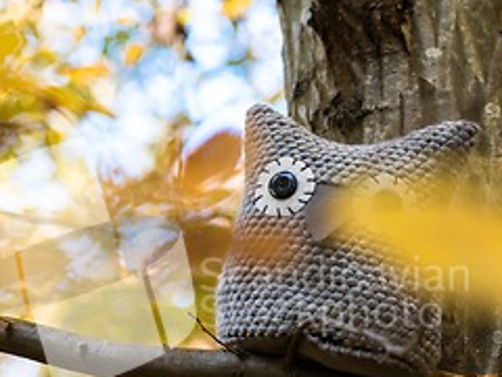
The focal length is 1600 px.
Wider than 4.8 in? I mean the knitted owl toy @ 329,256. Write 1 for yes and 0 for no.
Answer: 1
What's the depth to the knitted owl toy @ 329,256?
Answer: I'd say 46.2 in.
